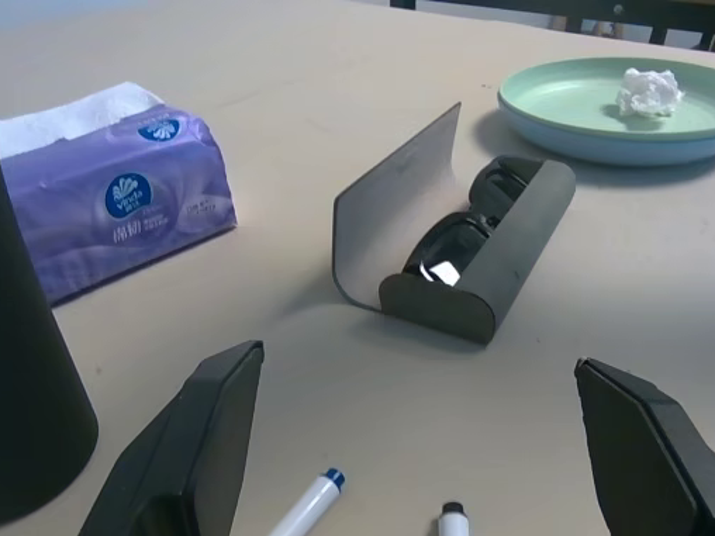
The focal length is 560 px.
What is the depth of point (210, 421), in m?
0.09
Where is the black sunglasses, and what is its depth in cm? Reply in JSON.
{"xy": [465, 244], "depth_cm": 27.6}
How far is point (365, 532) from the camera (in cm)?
18.9
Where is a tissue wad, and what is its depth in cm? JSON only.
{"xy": [650, 92], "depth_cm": 43.5}
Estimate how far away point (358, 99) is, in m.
0.53
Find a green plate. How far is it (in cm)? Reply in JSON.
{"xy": [634, 113], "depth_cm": 45.1}
